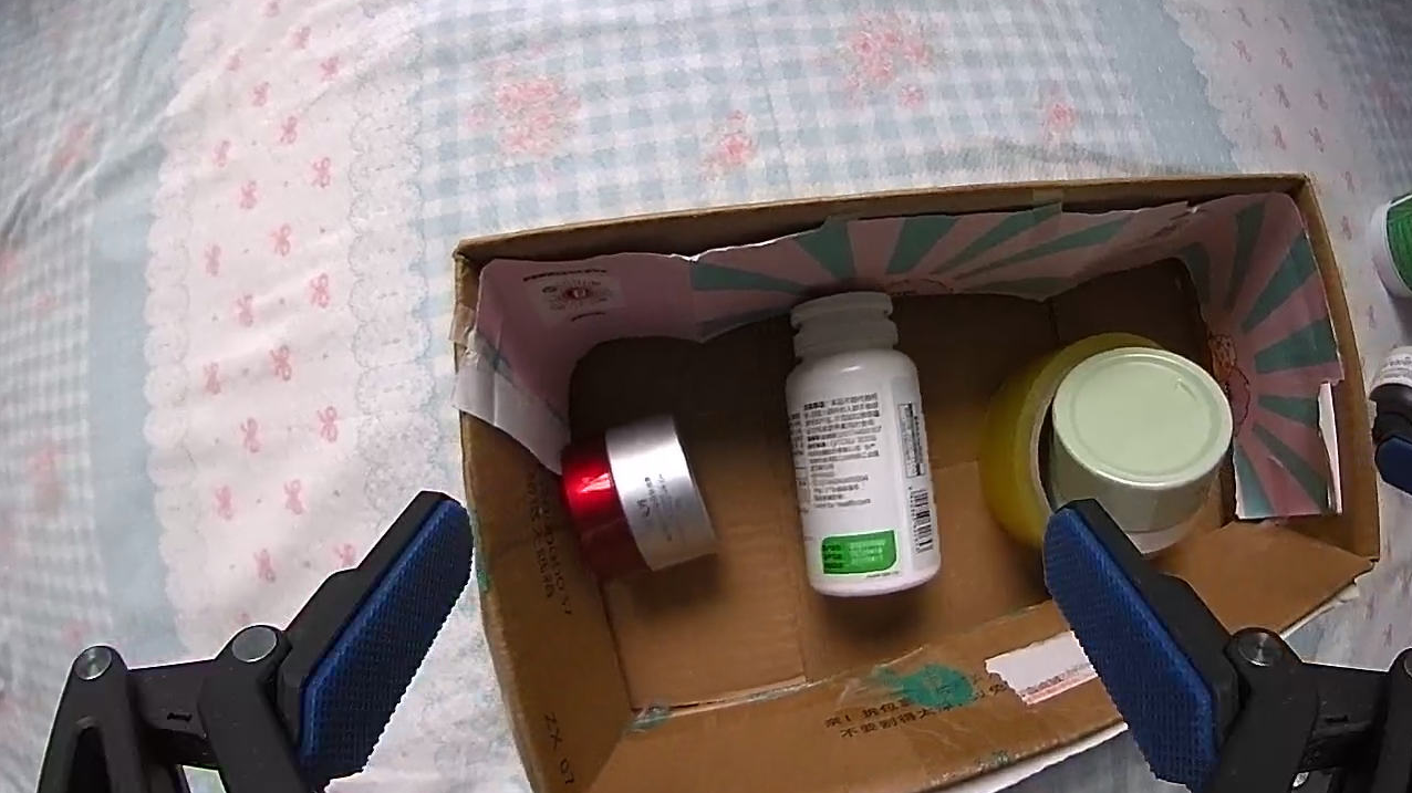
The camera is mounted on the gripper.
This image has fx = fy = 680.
### In the picture, is moving to the pale green tin located at (1138, 432) from the centre a move towards or away from the left edge?
away from

### If air were blown at the pale green tin located at (1138, 432) from the outside inward toward the photo's middle, which way would the pale green tin located at (1138, 432) be pushed, left or right?
left

